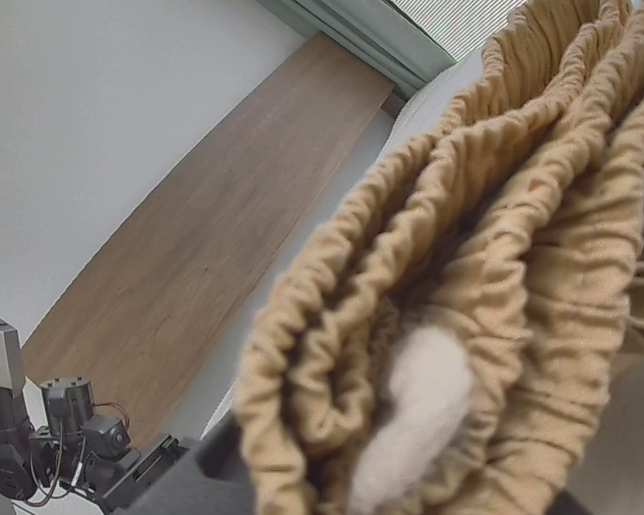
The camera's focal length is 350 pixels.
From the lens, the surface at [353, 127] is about 1.19 m away.
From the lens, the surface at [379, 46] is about 1.15 m away.
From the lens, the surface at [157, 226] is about 0.93 m away.
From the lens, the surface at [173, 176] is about 0.97 m away.
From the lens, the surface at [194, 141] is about 1.06 m away.
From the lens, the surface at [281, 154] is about 1.09 m away.
